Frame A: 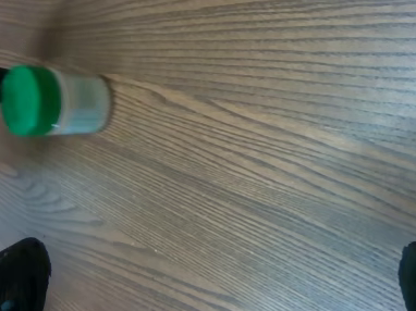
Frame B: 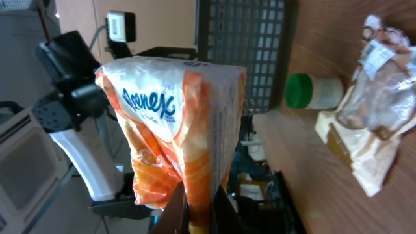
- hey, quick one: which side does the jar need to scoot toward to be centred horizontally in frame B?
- Left.
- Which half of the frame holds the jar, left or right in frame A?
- Left.
